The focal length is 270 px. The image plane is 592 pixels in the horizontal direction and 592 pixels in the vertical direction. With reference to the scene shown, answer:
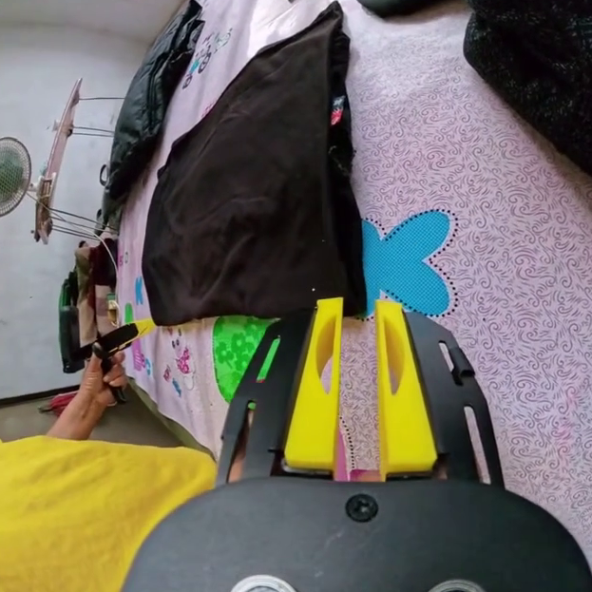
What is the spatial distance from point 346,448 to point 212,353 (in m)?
0.273

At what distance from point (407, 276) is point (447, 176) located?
9.4 cm

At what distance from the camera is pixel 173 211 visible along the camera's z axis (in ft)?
1.796

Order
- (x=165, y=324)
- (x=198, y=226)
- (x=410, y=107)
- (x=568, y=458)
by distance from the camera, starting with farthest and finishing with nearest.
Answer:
(x=165, y=324) > (x=198, y=226) > (x=410, y=107) > (x=568, y=458)

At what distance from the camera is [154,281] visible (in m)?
0.633

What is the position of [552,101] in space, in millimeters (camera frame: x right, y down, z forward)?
(154, -130, 88)

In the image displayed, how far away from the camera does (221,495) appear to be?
0.158ft

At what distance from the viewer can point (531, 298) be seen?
0.474ft

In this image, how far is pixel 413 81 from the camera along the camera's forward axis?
0.648 ft

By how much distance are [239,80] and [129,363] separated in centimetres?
111.1

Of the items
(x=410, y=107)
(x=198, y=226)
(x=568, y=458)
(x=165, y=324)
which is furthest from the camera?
(x=165, y=324)

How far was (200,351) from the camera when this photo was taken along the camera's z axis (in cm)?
49.2

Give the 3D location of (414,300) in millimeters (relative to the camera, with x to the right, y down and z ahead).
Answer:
(100, 4, 210)

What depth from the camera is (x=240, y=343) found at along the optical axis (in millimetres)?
379

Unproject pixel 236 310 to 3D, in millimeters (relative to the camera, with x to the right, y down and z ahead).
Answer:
(-83, 19, 368)

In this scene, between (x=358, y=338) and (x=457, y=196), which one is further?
(x=358, y=338)

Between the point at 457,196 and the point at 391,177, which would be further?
the point at 391,177

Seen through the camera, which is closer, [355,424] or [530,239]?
[530,239]

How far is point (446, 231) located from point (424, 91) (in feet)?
0.476

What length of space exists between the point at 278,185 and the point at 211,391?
0.352 m

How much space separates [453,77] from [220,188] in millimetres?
339

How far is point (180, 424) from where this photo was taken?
64.3cm

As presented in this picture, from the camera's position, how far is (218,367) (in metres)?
0.424
